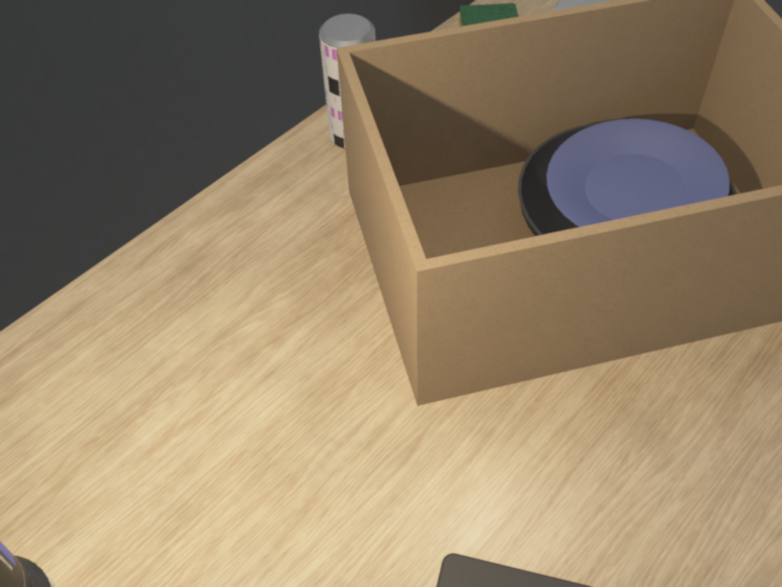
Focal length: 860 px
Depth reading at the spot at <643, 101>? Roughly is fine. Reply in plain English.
Roughly 86 cm from the viewpoint.

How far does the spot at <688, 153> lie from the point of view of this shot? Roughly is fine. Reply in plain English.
81 cm, roughly.

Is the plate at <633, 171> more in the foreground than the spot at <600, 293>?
no

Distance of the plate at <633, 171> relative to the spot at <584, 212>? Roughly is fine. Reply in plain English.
That's roughly 8 cm.

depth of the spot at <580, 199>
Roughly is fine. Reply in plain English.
Estimated at 79 cm.

